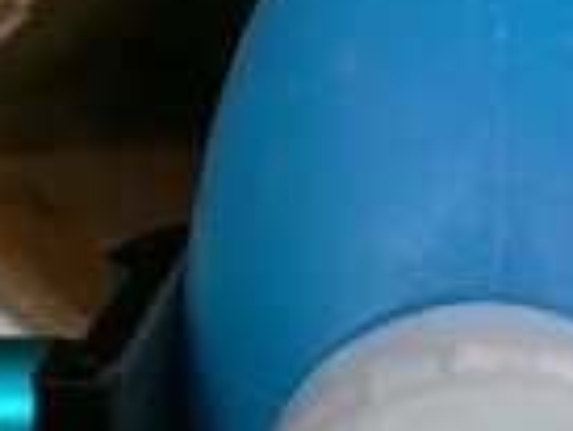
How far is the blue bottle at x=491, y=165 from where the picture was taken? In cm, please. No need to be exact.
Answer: 8 centimetres.
